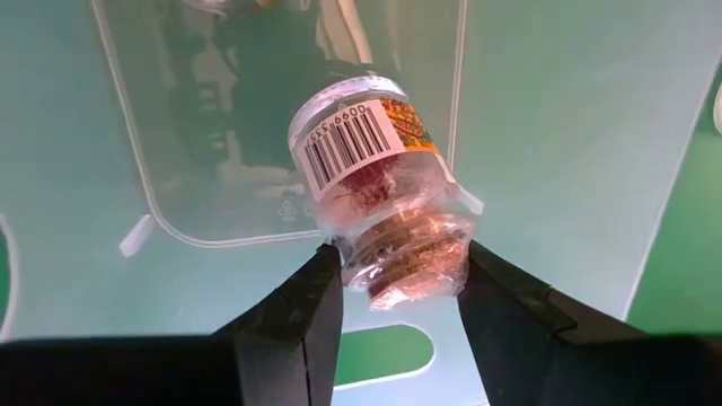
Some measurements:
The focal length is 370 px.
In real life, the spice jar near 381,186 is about 0.063 meters long.
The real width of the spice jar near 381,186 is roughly 0.038 meters.
